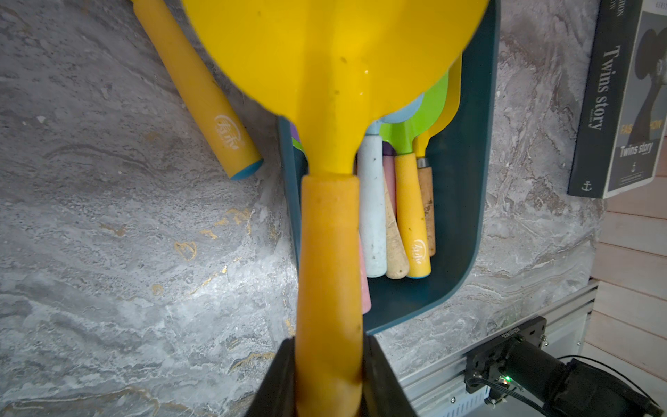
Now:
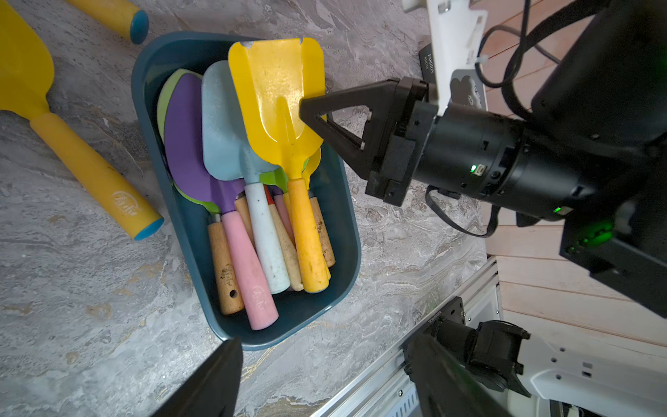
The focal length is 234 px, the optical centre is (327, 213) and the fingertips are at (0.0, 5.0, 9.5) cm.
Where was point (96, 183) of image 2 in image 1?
[199, 101]
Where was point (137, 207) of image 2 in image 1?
[240, 140]
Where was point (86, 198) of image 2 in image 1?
[183, 118]
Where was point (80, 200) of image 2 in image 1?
[177, 118]
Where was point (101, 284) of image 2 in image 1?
[190, 220]
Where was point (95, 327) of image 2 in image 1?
[180, 264]
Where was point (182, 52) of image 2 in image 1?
out of view
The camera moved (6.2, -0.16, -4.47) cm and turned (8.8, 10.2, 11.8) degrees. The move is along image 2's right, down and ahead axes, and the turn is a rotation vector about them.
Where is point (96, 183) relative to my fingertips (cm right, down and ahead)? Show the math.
In image 1: (199, 101)
Lens distortion: small
Corrected for the turn = (199, 101) rotated by (-8.8, -10.2, -11.8) degrees = (129, 165)
Disparity in x = 129 - 96 = 33 px
Pixels from centre = 129 - 327 = -198 px
Depth = (focal length × move right - pixels from centre × move ahead) / disparity = (234 × 6.2 - (-198) × (-4.47)) / 33 = (1450.8 - 885.06) / 33 = 565.74 / 33 = 17.1 cm
Right of the camera = (x - centre x) × depth / focal length = (96 - 327) × 17.1 / 234 = -16.9 cm
Down from the camera = (y - centre y) × depth / focal length = (183 - 213) × 17.1 / 234 = -2.2 cm
From the fingertips = (right, down, depth) - fingertips = (-16.9, -2.2, 17.1) - (0.0, 5.0, 9.5) = (-16.9, -7.2, 7.6) cm
Between the fingers? no
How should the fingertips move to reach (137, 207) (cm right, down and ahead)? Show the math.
In image 1: (240, 140)
Lens distortion: small
Corrected for the turn = (240, 140) rotated by (-8.8, -10.2, -11.8) degrees = (182, 198)
Disparity in x = 182 - 137 = 45 px
Pixels from centre = 182 - 327 = -145 px
Depth = (focal length × move right - pixels from centre × move ahead) / disparity = (234 × 6.2 - (-145) × (-4.47)) / 45 = (1450.8 - 648.15) / 45 = 802.65 / 45 = 17.8 cm
Right of the camera = (x - centre x) × depth / focal length = (137 - 327) × 17.8 / 234 = -14.5 cm
Down from the camera = (y - centre y) × depth / focal length = (207 - 213) × 17.8 / 234 = -0.5 cm
From the fingertips = (right, down, depth) - fingertips = (-14.5, -0.5, 17.8) - (0.0, 5.0, 9.5) = (-14.5, -5.5, 8.3) cm
Between the fingers? no
